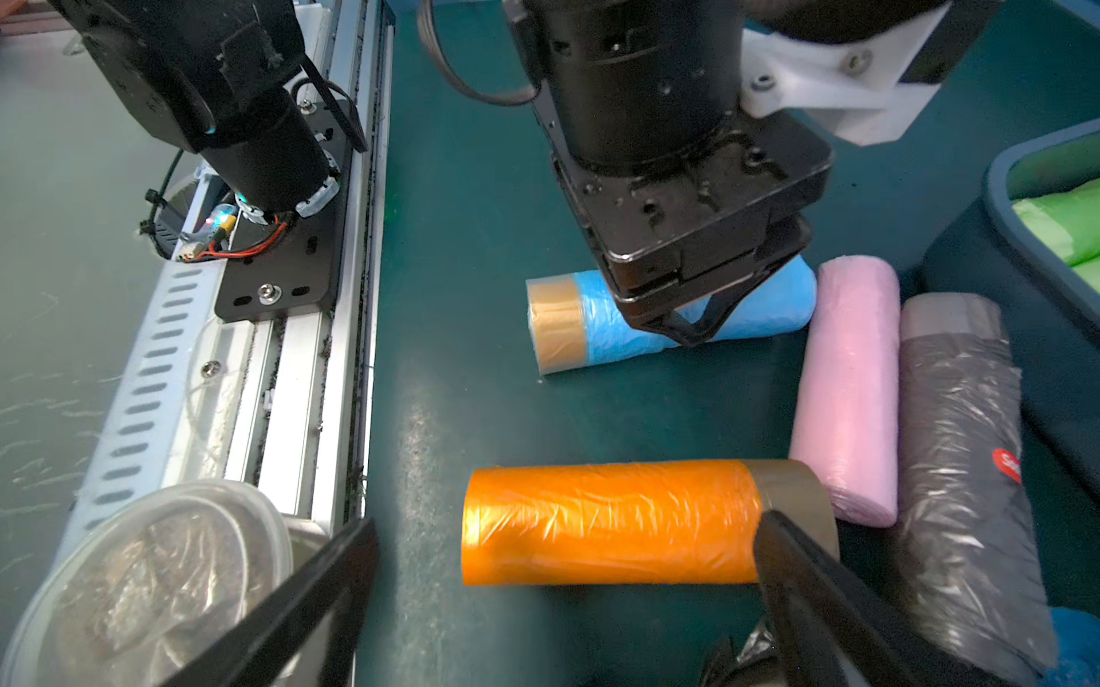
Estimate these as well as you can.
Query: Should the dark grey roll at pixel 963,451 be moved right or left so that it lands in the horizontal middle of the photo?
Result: left
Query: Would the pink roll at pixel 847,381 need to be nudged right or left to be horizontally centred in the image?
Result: left
